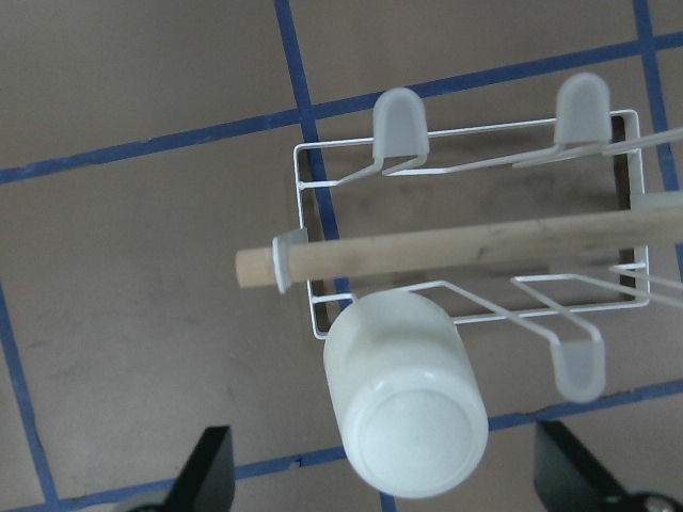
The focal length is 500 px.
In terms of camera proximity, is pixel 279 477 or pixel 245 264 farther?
pixel 279 477

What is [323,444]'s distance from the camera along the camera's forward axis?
35.4 cm

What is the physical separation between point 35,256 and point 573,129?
0.34m

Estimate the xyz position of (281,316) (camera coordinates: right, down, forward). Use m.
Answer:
(-0.044, 0.042, 0.348)

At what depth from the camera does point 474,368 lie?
350mm

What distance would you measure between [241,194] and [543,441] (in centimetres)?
25.7

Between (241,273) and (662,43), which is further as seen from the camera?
(662,43)

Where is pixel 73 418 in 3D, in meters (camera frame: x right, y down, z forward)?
(-0.193, 0.116, 0.352)

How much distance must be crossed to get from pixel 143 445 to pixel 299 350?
5.16 inches

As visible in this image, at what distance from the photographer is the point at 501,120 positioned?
338 millimetres

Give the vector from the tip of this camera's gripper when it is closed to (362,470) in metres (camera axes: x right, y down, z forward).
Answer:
(-0.005, 0.026, 0.034)

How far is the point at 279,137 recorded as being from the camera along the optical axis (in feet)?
1.11

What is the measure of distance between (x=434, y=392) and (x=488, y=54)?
247mm

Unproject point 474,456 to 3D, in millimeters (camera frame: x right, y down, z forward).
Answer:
(50, 77, 191)

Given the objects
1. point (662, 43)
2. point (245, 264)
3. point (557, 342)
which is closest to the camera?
point (245, 264)

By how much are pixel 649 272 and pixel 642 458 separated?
13.5 centimetres

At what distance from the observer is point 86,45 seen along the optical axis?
335mm

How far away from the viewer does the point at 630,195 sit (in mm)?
342

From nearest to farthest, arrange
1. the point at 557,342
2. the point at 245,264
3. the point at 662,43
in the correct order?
the point at 245,264 < the point at 557,342 < the point at 662,43

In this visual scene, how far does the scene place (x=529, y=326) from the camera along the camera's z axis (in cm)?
33.3

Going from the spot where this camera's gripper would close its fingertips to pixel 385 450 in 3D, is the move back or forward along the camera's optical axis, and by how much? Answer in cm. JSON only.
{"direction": "forward", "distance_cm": 3.0}

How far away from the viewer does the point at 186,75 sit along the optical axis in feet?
1.10

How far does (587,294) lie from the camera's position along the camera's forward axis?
1.133 ft

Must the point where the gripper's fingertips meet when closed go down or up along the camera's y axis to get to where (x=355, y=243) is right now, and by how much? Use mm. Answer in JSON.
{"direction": "up", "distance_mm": 62}

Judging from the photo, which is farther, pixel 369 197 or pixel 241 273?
pixel 369 197

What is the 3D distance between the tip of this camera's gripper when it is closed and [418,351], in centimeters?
4.8

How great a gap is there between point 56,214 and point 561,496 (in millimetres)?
345
